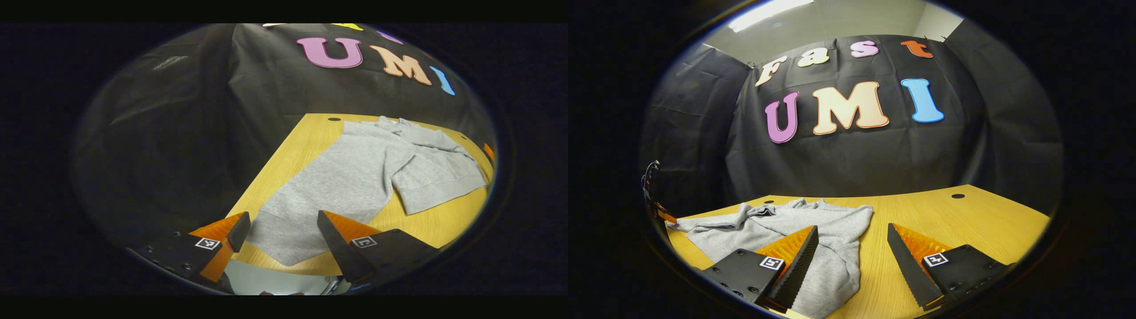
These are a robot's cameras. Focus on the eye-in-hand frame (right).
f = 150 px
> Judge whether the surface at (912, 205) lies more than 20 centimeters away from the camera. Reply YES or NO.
YES
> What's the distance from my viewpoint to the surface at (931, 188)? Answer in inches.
23.9 inches
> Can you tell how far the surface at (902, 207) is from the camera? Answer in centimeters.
47.6 centimeters
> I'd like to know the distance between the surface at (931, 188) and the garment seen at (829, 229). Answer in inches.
20.5 inches
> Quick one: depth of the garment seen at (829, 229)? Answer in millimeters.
341 millimeters
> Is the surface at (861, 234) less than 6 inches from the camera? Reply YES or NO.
NO
